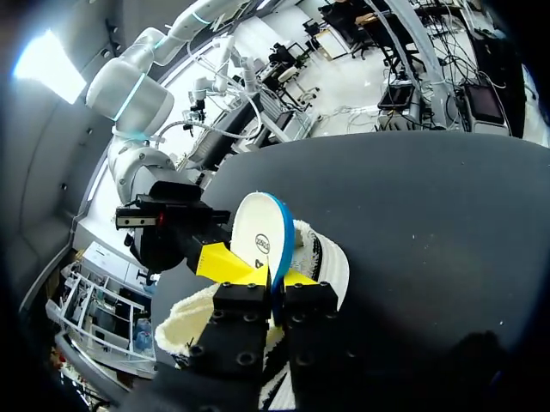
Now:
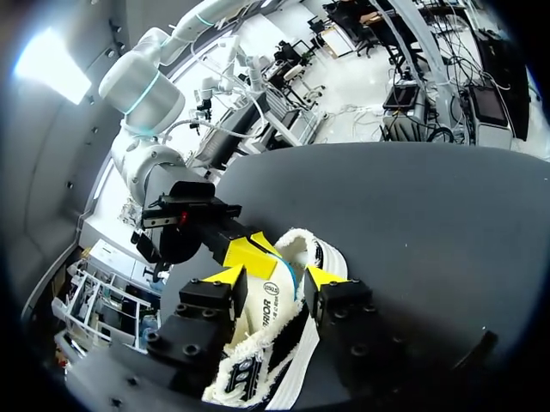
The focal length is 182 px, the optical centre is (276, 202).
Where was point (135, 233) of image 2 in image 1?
[128, 235]
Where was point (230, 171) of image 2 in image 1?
[221, 171]
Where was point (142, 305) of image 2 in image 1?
[135, 309]
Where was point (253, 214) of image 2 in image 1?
hidden
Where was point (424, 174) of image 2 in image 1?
[427, 161]
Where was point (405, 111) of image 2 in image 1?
[400, 110]
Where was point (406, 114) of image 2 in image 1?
[402, 113]
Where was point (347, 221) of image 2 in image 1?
[346, 214]
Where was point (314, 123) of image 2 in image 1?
[308, 124]
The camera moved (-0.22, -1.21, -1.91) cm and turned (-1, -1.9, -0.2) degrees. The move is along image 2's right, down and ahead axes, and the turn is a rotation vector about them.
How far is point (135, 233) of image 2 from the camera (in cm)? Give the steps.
Match in image 1: (128, 235)
Lens distortion: too large to triangulate
Estimated depth: about 260.6 cm
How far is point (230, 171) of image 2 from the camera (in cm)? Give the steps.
Match in image 1: (221, 171)
Lens distortion: small
With the camera's turn undone = (221, 171) rotated by (1, 1.9, 0.2) degrees = (227, 168)
Shift in x = 227 - 230 = -3 px, too small to triangulate
Estimated depth: about 59.4 cm
